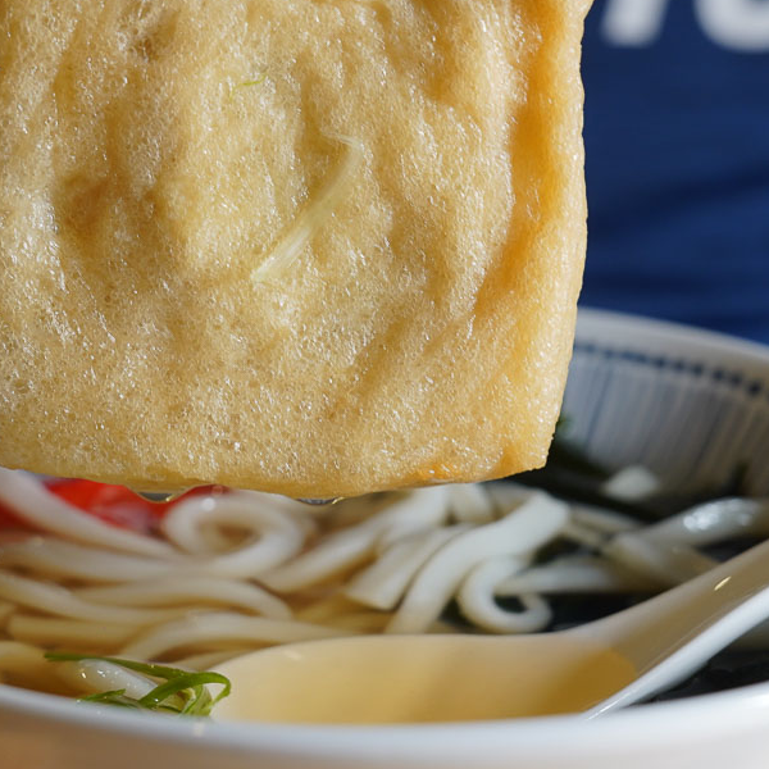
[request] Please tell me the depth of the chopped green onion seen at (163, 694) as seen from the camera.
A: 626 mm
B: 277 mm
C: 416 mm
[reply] B: 277 mm
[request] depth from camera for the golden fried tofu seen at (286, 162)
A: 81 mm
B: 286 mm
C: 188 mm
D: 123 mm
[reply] B: 286 mm
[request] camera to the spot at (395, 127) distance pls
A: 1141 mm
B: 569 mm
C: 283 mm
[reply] C: 283 mm
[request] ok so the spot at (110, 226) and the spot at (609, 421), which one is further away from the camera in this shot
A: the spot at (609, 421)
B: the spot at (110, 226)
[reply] A: the spot at (609, 421)
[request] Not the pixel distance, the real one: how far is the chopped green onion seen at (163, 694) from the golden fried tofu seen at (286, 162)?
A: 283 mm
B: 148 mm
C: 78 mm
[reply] C: 78 mm
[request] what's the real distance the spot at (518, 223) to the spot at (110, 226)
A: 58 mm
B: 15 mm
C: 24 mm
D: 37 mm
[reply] A: 58 mm
